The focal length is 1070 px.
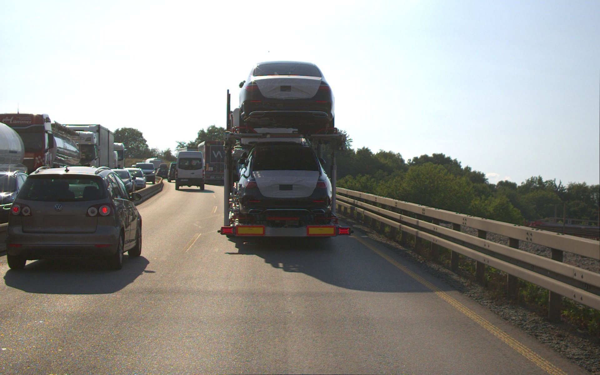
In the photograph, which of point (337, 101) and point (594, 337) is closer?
point (594, 337)

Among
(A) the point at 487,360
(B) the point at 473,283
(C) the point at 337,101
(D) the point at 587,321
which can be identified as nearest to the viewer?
(A) the point at 487,360

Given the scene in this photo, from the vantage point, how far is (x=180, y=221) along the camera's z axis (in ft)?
102

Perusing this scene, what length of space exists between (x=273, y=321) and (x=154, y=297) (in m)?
2.37

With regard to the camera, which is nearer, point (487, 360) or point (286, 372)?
point (286, 372)

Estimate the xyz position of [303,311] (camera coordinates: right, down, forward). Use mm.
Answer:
(60, 1432, 12105)

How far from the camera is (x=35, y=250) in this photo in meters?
15.2

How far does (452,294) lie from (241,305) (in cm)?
296

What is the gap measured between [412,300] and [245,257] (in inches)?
262

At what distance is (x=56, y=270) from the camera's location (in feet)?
53.3

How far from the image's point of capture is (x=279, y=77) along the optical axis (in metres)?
20.3

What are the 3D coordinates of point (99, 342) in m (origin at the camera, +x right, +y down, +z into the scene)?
(-1.77, 1.41, 9.56)

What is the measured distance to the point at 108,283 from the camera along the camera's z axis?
14.7 m

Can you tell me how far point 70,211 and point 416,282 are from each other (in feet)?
16.5

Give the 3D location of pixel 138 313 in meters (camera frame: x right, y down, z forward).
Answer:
(-1.72, 1.40, 11.58)

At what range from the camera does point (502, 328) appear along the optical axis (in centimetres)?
1075

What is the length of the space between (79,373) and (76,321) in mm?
2967

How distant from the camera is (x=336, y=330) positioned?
1057 cm

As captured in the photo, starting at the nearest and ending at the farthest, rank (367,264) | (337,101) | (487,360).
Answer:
(487,360)
(367,264)
(337,101)

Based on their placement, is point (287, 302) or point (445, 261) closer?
point (287, 302)

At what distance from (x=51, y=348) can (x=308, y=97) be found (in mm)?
11568

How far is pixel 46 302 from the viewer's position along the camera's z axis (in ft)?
40.7

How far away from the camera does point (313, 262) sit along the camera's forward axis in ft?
60.1
